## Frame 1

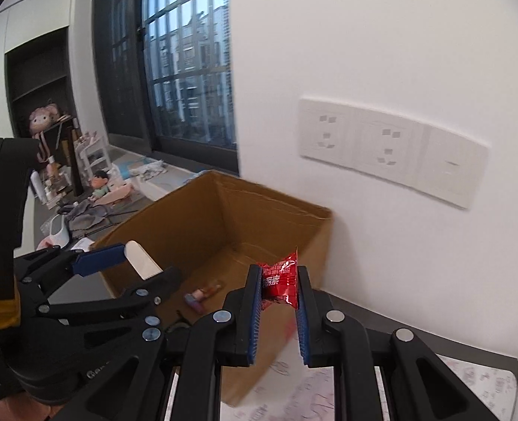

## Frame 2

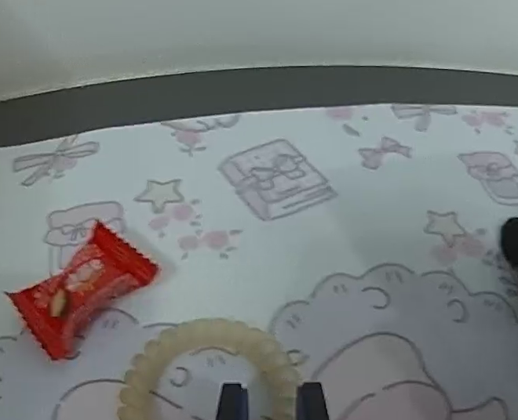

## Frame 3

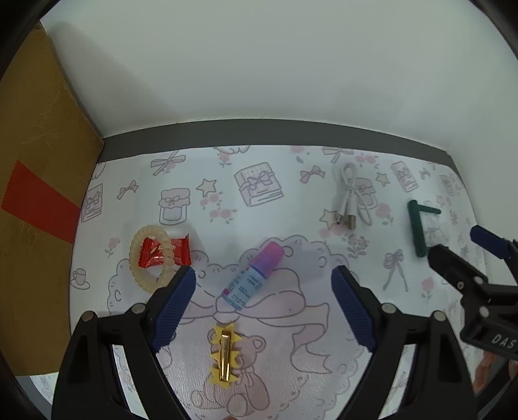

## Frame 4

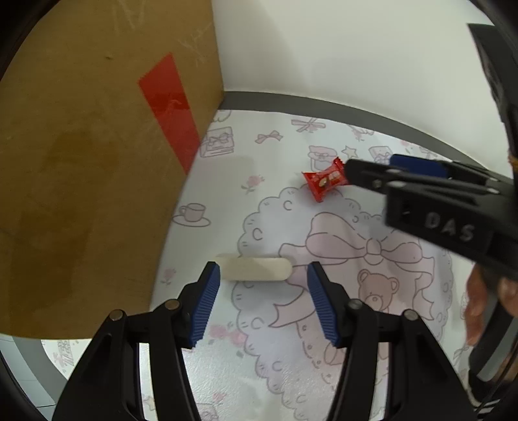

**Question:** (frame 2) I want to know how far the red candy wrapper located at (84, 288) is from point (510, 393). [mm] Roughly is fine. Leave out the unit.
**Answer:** 144

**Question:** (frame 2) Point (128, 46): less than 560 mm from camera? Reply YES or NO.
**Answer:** YES

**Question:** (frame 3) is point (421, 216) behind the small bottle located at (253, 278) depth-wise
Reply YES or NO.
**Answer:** YES

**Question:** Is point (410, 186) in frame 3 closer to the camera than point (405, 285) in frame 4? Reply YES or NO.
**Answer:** NO

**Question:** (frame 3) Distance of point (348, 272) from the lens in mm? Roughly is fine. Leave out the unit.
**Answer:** 101

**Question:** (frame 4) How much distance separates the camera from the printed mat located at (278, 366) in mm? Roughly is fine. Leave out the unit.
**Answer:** 117

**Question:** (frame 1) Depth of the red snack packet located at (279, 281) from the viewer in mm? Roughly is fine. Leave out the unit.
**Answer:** 116

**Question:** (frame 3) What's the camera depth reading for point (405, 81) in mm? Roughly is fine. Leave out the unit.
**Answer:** 151

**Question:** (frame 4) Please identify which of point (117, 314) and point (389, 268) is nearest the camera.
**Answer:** point (117, 314)

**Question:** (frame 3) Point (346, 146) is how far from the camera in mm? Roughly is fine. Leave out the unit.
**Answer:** 214

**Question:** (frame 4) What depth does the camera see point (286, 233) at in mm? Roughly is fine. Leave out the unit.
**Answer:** 160

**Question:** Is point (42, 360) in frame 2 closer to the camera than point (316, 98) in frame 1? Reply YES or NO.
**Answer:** YES

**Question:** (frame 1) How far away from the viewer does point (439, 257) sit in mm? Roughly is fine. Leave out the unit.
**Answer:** 261

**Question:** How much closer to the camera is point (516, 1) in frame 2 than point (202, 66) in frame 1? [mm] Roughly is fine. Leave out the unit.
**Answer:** 490

